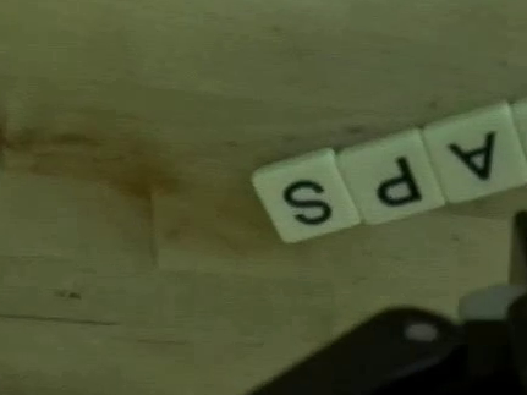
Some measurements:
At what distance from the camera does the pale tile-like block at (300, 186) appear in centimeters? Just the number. 19.1
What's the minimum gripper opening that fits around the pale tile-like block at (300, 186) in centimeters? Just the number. 1.9
